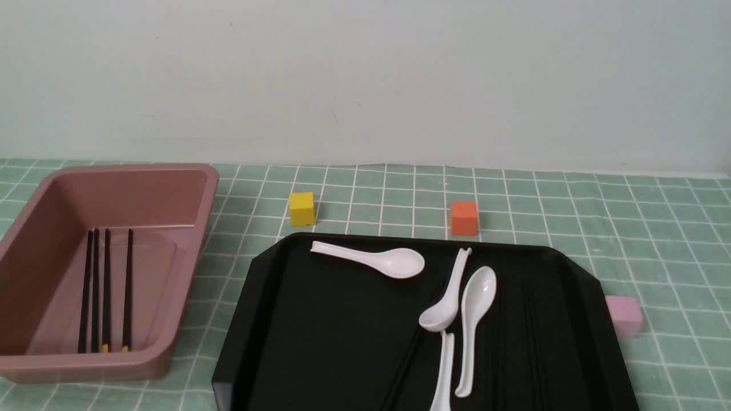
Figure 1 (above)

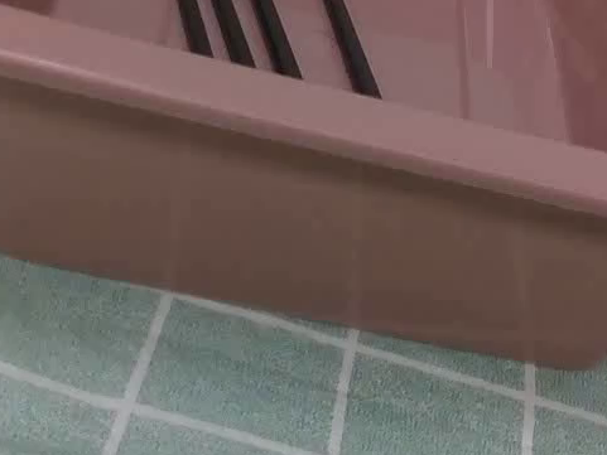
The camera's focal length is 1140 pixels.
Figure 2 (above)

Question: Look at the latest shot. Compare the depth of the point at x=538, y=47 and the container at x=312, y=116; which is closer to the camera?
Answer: The container at x=312, y=116

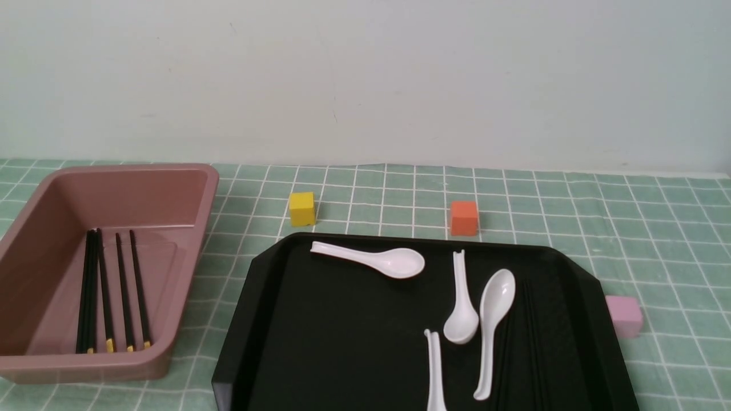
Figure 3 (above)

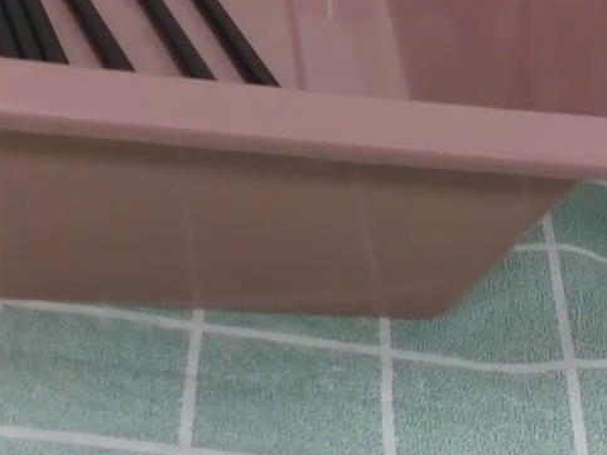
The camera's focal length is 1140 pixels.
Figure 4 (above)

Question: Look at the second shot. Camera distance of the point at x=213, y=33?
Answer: 349 millimetres

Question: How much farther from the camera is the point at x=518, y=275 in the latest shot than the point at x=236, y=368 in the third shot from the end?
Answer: 41 millimetres

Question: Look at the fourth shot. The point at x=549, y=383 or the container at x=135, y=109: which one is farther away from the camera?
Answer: The point at x=549, y=383

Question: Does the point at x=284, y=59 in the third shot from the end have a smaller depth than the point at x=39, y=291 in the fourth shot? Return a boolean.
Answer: False

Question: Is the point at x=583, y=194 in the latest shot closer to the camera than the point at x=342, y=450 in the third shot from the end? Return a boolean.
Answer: False

